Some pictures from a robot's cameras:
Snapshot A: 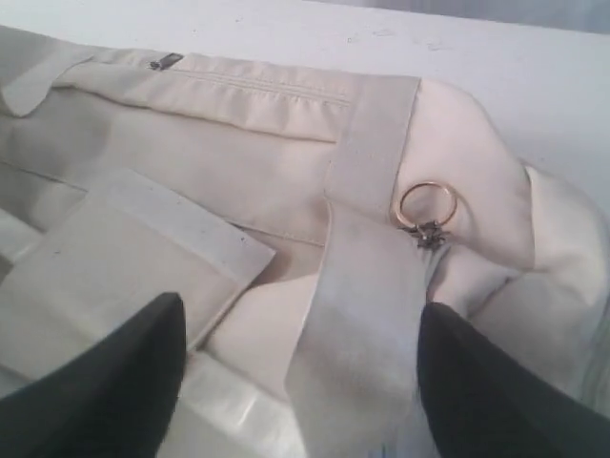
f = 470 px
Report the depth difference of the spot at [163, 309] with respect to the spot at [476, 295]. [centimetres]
around -7.4 cm
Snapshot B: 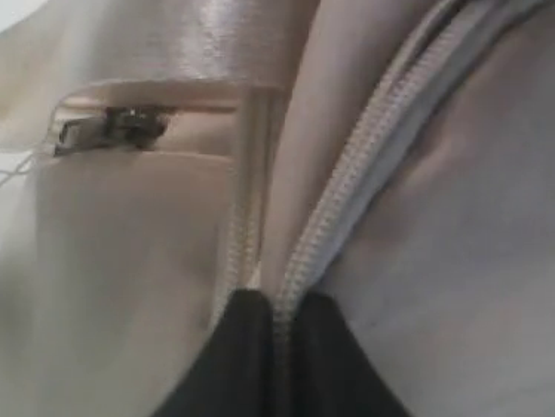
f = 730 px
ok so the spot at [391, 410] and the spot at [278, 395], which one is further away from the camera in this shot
the spot at [278, 395]
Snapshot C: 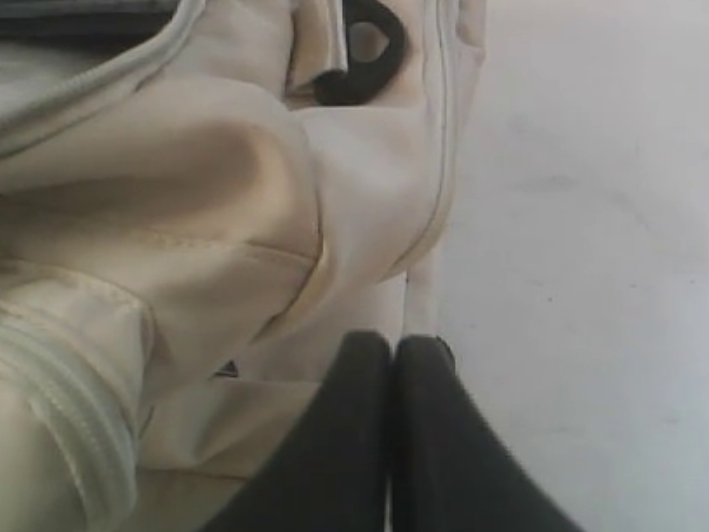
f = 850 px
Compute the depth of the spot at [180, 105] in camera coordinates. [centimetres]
around 19.2 cm
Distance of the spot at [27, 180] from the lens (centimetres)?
around 18.9 cm
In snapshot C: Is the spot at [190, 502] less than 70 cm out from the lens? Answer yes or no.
yes
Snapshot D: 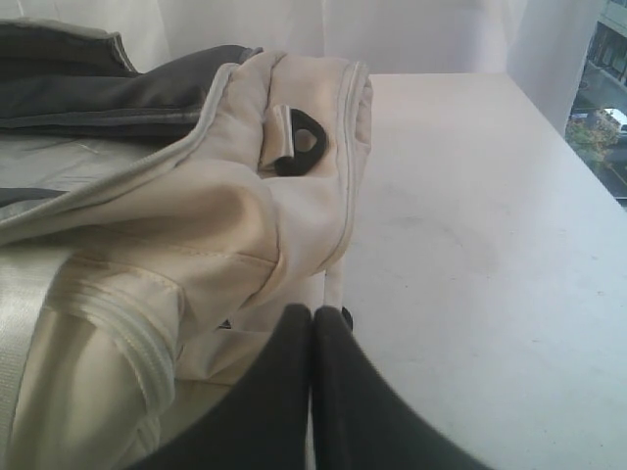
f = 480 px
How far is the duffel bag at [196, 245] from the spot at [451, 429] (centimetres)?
around 17.4 cm
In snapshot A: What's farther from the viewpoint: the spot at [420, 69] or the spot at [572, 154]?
the spot at [420, 69]
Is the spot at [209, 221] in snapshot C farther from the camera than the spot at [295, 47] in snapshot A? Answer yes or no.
no
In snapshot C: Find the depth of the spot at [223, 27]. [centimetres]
around 24.3 cm
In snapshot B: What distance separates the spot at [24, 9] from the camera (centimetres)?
around 24.9 cm
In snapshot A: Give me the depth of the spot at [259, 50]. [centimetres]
around 40.3 cm
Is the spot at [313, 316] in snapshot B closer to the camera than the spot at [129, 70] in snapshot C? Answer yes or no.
yes
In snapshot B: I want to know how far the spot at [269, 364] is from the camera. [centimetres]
around 10.0 cm
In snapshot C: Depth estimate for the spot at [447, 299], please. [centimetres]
around 35.3 cm
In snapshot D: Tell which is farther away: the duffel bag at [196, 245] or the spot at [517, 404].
the spot at [517, 404]
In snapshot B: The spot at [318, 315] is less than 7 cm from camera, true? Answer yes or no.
no
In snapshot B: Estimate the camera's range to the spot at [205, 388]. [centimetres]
around 8.9 cm
